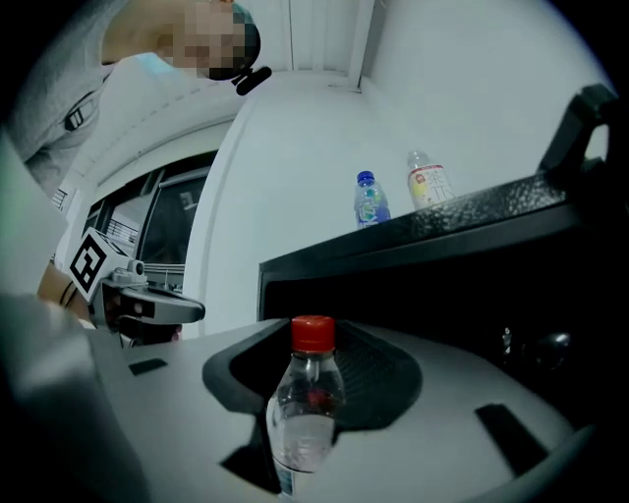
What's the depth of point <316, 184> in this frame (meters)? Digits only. 0.623
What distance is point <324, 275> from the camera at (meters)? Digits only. 0.129
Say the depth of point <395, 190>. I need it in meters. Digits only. 0.618
